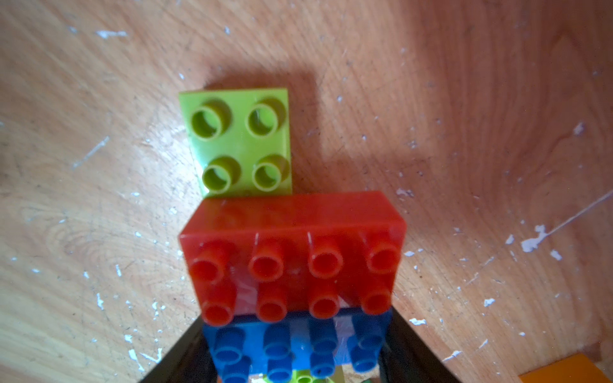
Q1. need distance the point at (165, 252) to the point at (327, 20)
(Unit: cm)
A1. ~11.8 cm.

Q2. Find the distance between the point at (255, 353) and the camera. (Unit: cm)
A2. ~7.5 cm.

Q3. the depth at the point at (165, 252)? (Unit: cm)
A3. ~10.7 cm.

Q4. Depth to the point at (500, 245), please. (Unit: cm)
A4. ~11.7 cm.

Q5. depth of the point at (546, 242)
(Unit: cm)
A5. ~11.8 cm.

